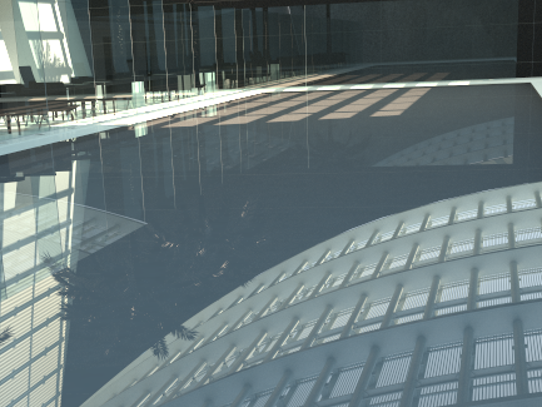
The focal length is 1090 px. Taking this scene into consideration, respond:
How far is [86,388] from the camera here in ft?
16.0

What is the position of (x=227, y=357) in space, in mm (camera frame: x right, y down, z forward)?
(-214, 744, 5323)

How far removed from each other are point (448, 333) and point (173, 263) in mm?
2777

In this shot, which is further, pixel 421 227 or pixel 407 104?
pixel 407 104

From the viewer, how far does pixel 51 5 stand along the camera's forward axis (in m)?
22.7

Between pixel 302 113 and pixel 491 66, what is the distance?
584 inches

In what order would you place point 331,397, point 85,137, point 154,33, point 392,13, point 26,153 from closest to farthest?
point 331,397 → point 26,153 → point 85,137 → point 154,33 → point 392,13

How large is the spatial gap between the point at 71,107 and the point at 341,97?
10677mm

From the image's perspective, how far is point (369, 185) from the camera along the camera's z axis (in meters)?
11.8

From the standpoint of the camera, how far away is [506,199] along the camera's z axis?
10.4 meters

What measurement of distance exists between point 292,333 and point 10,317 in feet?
5.76

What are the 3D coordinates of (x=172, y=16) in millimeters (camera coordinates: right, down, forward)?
(-2684, -4897, 31097)

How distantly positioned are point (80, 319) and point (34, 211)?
194 inches

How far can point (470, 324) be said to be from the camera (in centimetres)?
578

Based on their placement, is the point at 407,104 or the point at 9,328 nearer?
the point at 9,328

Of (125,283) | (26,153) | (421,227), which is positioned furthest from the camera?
(26,153)

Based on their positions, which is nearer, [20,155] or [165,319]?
[165,319]

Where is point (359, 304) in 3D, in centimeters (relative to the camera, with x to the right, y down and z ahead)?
(51, 58, 635)

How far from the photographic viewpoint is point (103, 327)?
238 inches

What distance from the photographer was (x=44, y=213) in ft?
35.3

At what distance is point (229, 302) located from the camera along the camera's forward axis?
21.5ft

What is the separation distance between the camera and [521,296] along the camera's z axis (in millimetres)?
6409

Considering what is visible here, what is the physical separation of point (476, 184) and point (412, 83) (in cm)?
2770
